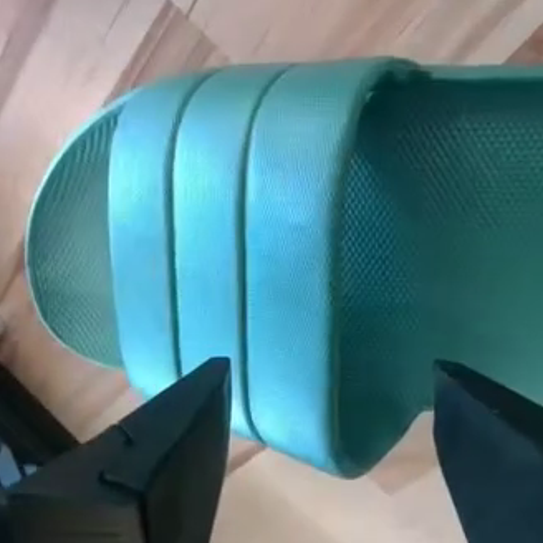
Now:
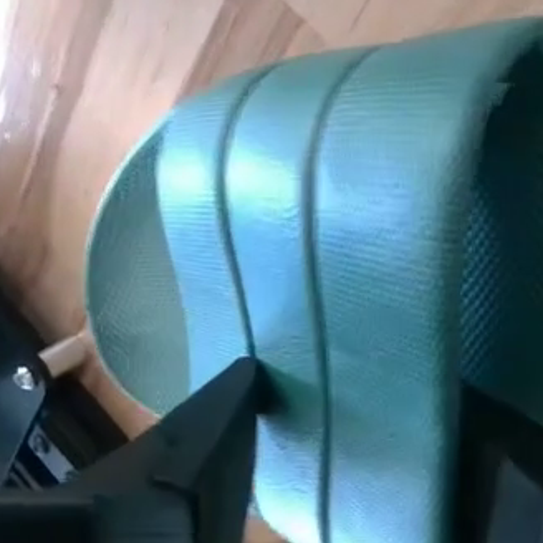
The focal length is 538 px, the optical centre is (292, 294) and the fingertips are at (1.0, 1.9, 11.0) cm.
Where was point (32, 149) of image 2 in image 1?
out of view
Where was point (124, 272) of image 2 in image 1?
[69, 239]
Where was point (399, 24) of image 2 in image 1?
[288, 54]
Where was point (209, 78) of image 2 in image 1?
[136, 83]
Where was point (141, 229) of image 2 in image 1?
[83, 200]
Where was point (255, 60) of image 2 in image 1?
[176, 72]
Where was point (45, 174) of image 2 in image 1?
out of view
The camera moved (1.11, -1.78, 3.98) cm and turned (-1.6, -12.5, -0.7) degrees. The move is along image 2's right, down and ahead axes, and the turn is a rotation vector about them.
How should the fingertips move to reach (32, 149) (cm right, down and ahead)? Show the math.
Match in image 1: out of view, so can't triangulate
Estimated depth: about 19.6 cm
Right of the camera = (x - centre x) * depth / focal length = (32 - 292) * 19.6 / 538 = -9.5 cm
Down from the camera = (y - centre y) * depth / focal length = (149 - 294) * 19.6 / 538 = -5.3 cm
From the fingertips = (right, down, depth) - fingertips = (-9.5, -5.3, 19.6) - (1.0, 1.9, 11.0) = (-10.5, -7.2, 8.6) cm
Between the fingers? no
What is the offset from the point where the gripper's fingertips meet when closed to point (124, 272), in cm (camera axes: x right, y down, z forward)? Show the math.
Match in image 1: (69, 239)
Lens distortion: small
With the camera's turn undone = (69, 239) rotated by (1.6, 12.5, 0.7) degrees = (197, 226)
Disparity in x = 197 - 124 = 73 px
Pixels from centre = 197 - 292 = -95 px
Depth = (focal length * move right - pixels from centre * move ahead) / disparity = (538 * 1.11 - (-95) * 3.98) / 73 = (597.18 - (-378.1)) / 73 = 975.28 / 73 = 13.4 cm
Right of the camera = (x - centre x) * depth / focal length = (124 - 292) * 13.4 / 538 = -4.2 cm
Down from the camera = (y - centre y) * depth / focal length = (272 - 294) * 13.4 / 538 = -0.5 cm
From the fingertips = (right, down, depth) - fingertips = (-4.2, -0.5, 13.4) - (1.0, 1.9, 11.0) = (-5.2, -2.4, 2.4) cm
Between the fingers? no
